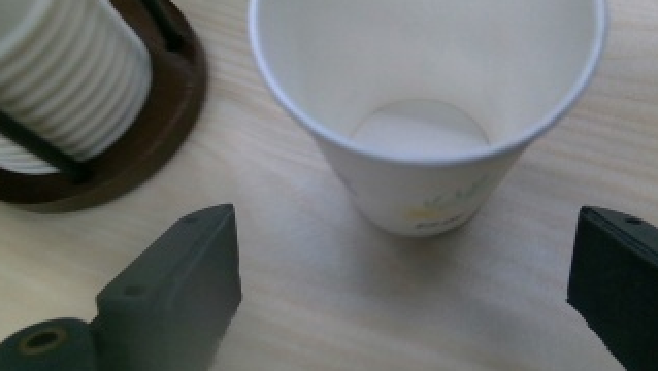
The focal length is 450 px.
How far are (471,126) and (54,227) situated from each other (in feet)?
0.540

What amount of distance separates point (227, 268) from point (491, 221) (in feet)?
0.316

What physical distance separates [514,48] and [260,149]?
0.099 meters

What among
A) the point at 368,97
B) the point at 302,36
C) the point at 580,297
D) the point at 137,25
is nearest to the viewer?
the point at 580,297

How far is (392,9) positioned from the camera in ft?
0.441

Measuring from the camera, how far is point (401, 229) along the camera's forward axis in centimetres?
14.6

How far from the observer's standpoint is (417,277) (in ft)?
0.485

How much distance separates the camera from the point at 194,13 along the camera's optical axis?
213 mm

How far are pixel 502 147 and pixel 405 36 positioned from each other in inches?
3.19

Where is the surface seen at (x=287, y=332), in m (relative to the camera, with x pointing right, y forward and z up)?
(-0.013, 0.149, -0.049)

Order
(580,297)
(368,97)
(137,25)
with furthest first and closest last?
(137,25) → (368,97) → (580,297)

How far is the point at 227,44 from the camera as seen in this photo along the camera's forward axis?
7.97 inches

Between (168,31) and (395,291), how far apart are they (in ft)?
0.440

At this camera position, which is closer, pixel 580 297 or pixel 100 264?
pixel 580 297

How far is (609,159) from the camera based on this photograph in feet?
0.496

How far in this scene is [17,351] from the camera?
6.1 cm

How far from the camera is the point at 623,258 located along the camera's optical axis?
0.247ft

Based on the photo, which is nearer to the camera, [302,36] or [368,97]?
[302,36]

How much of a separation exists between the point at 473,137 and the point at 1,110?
0.496 ft

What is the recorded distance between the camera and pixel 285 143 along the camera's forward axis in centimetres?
17.7

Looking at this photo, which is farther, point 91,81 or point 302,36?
point 91,81

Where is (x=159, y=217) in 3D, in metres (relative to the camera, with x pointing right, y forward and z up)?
(-0.063, 0.174, -0.012)

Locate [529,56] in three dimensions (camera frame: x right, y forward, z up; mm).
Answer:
(55, 119, 35)
